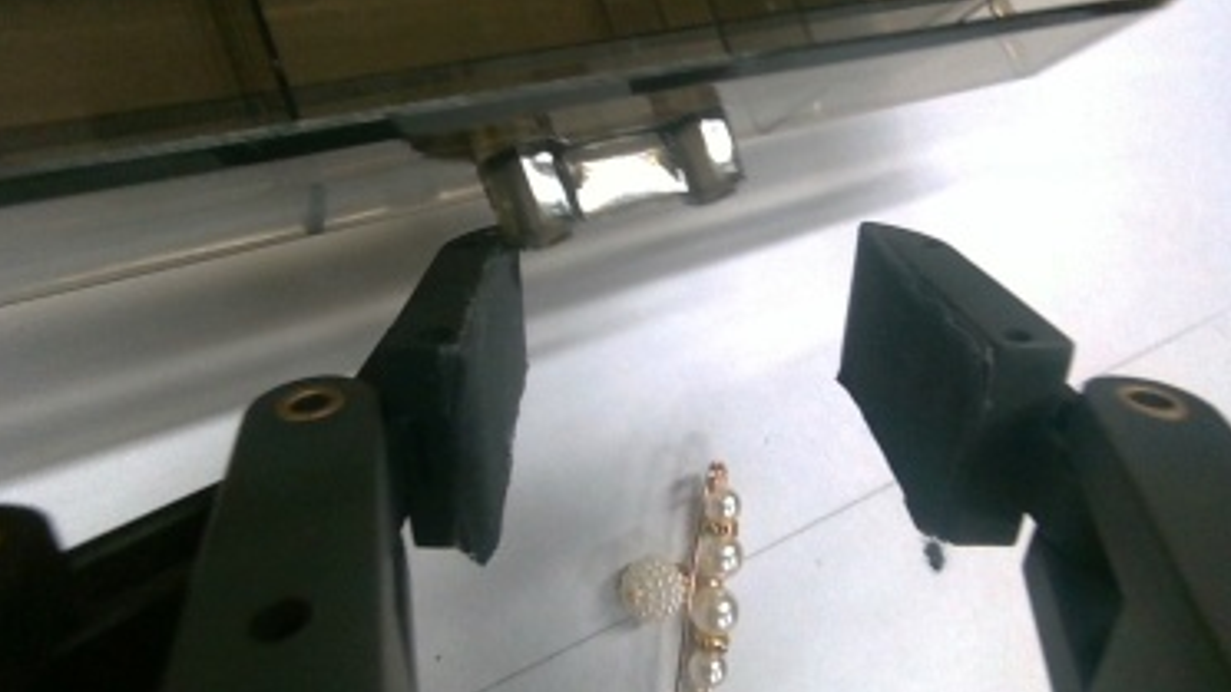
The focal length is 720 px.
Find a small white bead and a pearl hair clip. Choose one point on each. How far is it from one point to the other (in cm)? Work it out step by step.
Small white bead: at (713, 604), depth ≈ 13.9 cm
Pearl hair clip: at (663, 587), depth ≈ 13.4 cm
Gap in the image plane ≈ 1.1 cm
Depth gap = 13.9 − 13.4 = 0.5 cm
Distance = √(gap in the image plane² + depth gap²) = √(1.1² + 0.5²) = 1.2 cm
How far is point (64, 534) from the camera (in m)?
0.102
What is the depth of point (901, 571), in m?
0.168
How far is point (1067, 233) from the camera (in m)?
0.212
